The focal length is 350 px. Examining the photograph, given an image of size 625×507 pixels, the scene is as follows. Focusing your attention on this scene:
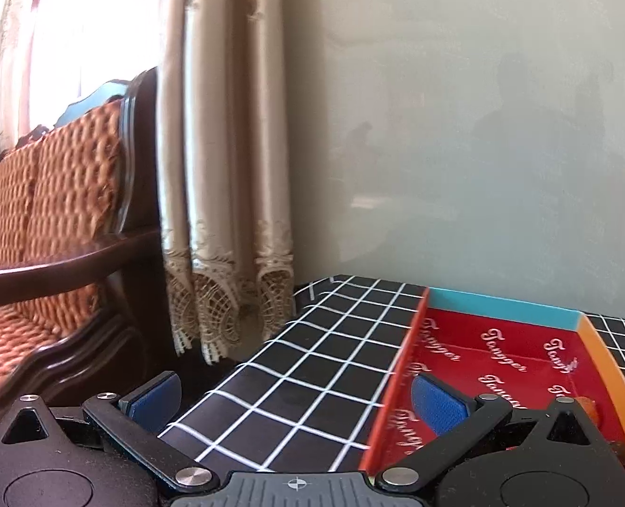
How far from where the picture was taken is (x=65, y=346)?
0.481 m

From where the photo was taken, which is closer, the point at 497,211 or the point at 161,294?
the point at 497,211

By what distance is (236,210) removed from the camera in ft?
1.761

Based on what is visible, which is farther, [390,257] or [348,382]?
[390,257]

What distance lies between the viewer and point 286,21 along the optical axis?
1.771 feet

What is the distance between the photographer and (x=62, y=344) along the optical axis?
1.574 ft

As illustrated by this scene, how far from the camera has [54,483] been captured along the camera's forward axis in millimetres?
42

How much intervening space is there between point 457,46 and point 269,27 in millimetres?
288

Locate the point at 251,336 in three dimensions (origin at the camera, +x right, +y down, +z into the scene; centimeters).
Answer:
(-10.5, 14.2, 59.0)

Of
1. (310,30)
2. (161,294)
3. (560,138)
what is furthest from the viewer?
(161,294)

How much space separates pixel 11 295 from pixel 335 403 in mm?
429

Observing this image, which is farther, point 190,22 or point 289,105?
point 289,105

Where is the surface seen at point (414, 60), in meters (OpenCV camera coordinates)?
(0.158, -0.302, 0.472)

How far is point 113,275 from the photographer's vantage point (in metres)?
0.551

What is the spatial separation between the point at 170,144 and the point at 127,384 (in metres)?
0.435

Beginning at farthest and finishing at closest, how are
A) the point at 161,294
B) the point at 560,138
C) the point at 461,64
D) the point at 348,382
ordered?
the point at 161,294 > the point at 461,64 > the point at 560,138 > the point at 348,382

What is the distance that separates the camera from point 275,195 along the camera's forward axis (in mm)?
540

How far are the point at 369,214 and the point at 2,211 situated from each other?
1261mm

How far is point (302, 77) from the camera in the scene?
555mm

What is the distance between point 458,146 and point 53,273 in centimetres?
61.1

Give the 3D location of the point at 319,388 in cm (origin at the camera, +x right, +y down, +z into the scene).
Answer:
(0.6, 10.9, 27.1)

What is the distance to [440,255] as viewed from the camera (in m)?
0.525

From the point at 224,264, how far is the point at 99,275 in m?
0.202
